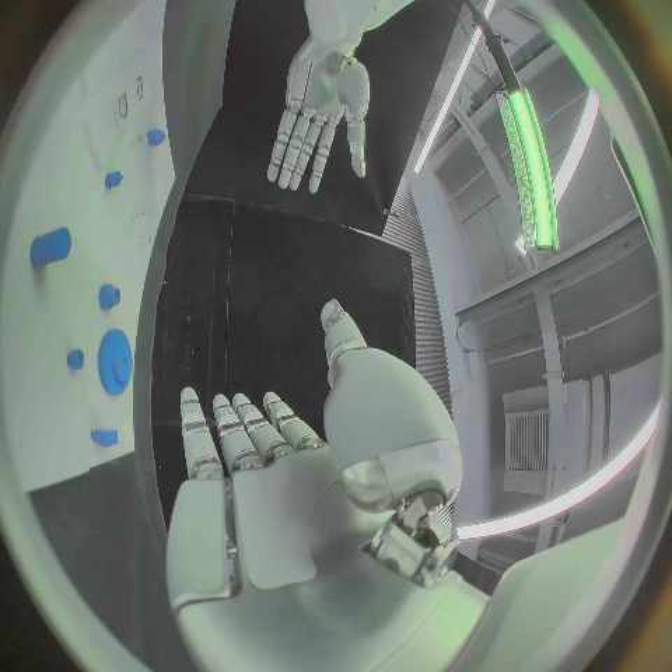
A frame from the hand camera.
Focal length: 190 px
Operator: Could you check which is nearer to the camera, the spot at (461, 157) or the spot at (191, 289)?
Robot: spot at (191, 289)
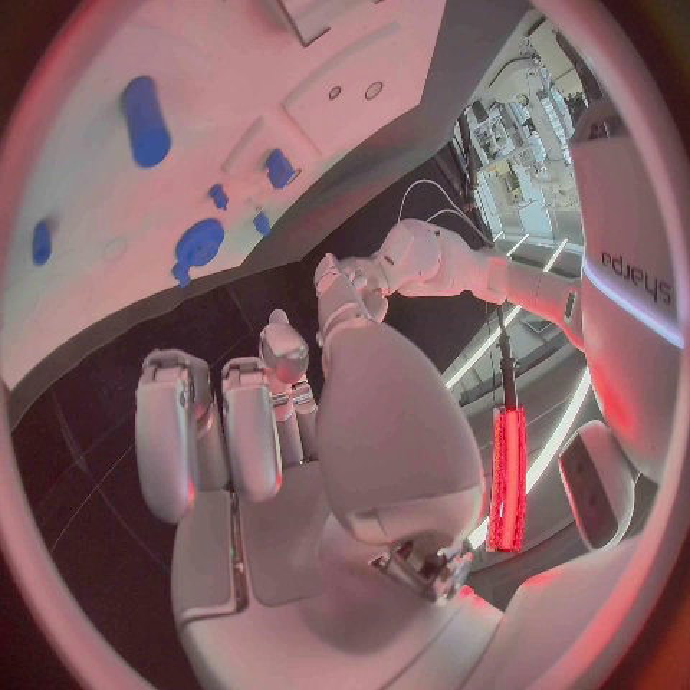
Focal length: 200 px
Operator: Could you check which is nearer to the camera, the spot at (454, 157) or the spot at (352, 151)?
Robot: spot at (352, 151)
